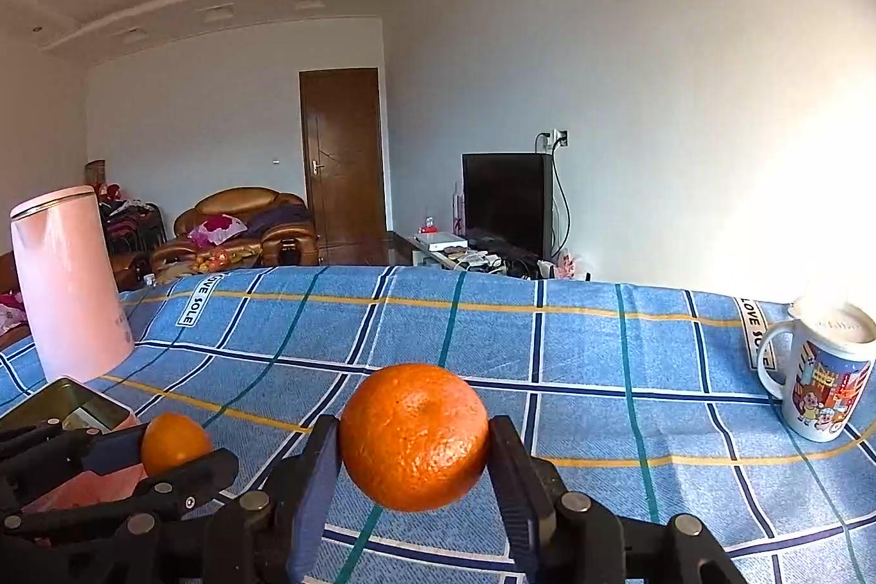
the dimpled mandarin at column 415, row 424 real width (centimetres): 4.2
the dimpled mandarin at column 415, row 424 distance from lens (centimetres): 10.3
